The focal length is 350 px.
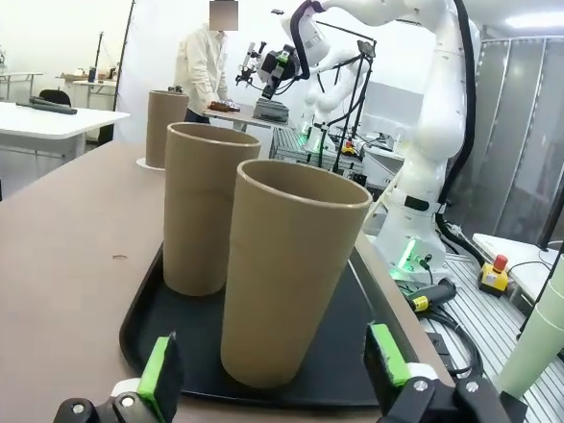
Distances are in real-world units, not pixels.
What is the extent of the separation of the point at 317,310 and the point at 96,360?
0.174 m

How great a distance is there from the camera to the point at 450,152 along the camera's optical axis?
66.7 cm

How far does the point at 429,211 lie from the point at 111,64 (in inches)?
136.11

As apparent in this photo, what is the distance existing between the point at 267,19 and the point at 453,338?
3.272m

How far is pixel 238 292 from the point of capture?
22.2 centimetres

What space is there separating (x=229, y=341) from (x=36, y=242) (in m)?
0.282

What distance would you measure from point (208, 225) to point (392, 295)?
9.71 inches

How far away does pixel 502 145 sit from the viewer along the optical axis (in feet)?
9.862

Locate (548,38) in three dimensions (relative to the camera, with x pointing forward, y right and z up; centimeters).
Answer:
(226.7, 248.0, 163.3)

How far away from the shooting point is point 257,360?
234 mm

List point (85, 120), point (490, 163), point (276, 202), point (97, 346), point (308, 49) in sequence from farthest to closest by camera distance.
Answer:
point (490, 163)
point (85, 120)
point (308, 49)
point (97, 346)
point (276, 202)

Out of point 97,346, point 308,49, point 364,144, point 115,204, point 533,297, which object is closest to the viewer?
point 97,346

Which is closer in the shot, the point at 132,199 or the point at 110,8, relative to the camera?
the point at 132,199

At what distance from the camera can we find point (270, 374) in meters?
0.238

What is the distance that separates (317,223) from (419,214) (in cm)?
65.2

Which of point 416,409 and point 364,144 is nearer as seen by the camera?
point 416,409

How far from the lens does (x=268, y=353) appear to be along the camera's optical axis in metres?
0.230

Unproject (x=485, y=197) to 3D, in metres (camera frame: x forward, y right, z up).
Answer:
(3.177, 2.099, 0.160)

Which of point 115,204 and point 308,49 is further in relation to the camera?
point 308,49

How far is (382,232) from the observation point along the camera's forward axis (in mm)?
831

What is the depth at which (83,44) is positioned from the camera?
3.327m

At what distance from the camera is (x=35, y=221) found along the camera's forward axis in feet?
1.276

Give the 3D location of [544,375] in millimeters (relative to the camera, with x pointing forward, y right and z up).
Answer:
(496, 526, -319)
